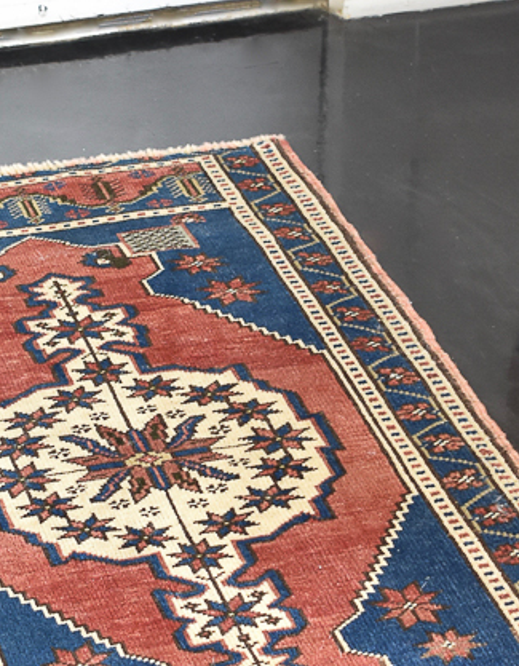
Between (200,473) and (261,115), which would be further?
(261,115)

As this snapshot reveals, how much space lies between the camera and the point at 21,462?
6.61ft

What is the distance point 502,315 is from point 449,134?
1.50ft

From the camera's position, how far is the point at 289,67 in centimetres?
282

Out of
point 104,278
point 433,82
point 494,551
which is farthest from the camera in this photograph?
point 433,82

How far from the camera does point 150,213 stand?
8.05 ft

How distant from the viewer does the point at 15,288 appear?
2.31 m

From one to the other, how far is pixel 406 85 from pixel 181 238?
1.77 ft

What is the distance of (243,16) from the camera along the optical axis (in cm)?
295

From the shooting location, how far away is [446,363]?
218cm

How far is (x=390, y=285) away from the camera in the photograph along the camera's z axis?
7.61 ft

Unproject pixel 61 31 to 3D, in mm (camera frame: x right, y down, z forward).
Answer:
(-303, -462, 2871)

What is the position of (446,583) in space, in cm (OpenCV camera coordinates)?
(19, 25, 185)

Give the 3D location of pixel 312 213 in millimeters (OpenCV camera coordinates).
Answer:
(69, -157, 2461)

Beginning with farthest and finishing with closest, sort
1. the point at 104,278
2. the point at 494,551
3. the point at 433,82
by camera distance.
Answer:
1. the point at 433,82
2. the point at 104,278
3. the point at 494,551

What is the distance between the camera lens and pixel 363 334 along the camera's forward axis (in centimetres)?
223

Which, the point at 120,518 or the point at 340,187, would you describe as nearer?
the point at 120,518

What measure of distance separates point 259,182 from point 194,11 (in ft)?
1.69

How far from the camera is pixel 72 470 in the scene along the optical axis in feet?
6.56

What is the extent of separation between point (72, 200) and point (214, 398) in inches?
19.1

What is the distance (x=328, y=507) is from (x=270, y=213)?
609 mm

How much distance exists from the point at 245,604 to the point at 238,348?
0.45m
